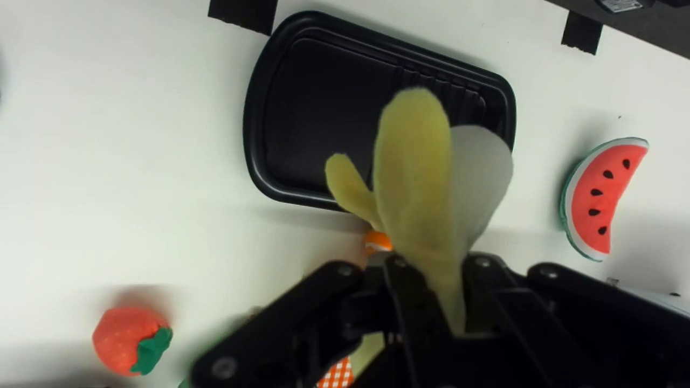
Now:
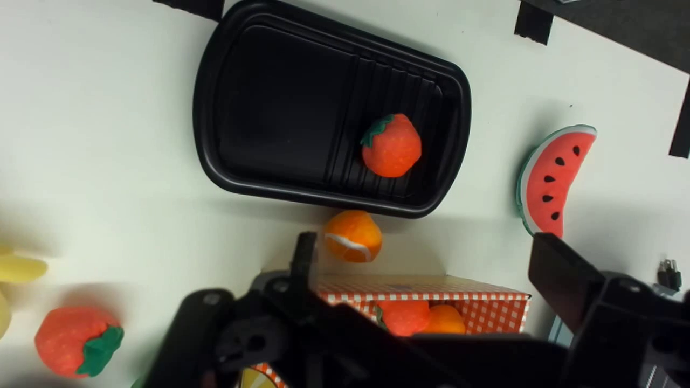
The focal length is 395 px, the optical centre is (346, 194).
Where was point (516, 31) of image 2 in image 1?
[563, 41]
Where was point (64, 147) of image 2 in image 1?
[124, 155]
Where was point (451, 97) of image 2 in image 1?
[495, 108]
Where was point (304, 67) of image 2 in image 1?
[349, 79]
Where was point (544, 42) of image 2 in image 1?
[593, 52]
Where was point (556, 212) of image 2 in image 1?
[603, 227]
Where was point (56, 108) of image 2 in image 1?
[118, 119]
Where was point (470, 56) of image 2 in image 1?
[515, 67]
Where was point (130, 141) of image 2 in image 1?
[184, 151]
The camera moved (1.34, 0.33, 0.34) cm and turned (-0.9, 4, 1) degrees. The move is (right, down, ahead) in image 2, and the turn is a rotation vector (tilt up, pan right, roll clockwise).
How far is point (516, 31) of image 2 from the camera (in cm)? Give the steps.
Same point in image 1: (563, 41)
Lens distortion: small
Corrected for the turn = (563, 41) rotated by (0.9, -4, -1) degrees = (527, 36)
Disparity in x = 527 − 516 = 11 px
Pixels from centre = 527 − 346 = 181 px
Depth = (focal length × move right − pixels from centre × move ahead) / disparity = (395 × 1.34 − 181 × 0.34) / 11 = (529.3 − 61.54) / 11 = 467.76 / 11 = 42.5 cm
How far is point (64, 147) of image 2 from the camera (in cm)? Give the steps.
Same point in image 1: (124, 155)
Lens distortion: small
Corrected for the turn = (124, 155) rotated by (0.9, -4, -1) degrees = (85, 151)
Disparity in x = 85 − 64 = 21 px
Pixels from centre = 85 − 346 = -261 px
Depth = (focal length × move right − pixels from centre × move ahead) / disparity = (395 × 1.34 − (-261) × 0.34) / 21 = (529.3 − (-88.74)) / 21 = 618.04 / 21 = 29.4 cm
